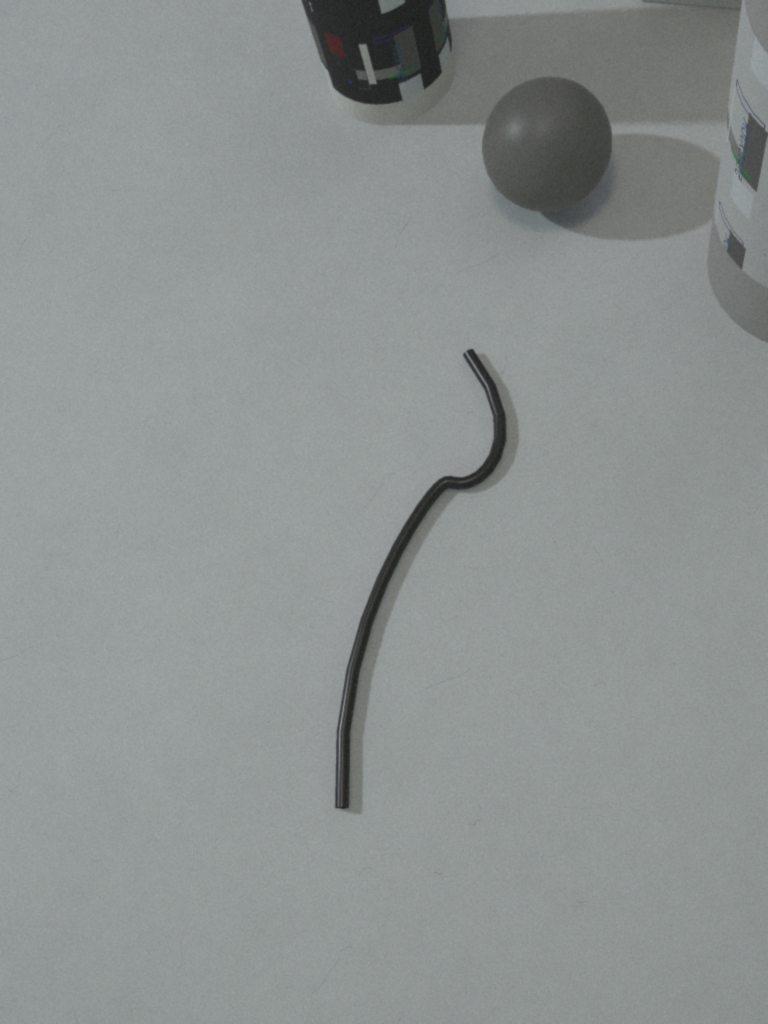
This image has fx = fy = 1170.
measured depth of the point at (396,121): 56.7 centimeters
measured depth of the ball at (547,144): 48.8 centimeters
measured depth of the point at (754,319): 48.5 centimeters
measured depth of the point at (425,564): 48.7 centimeters
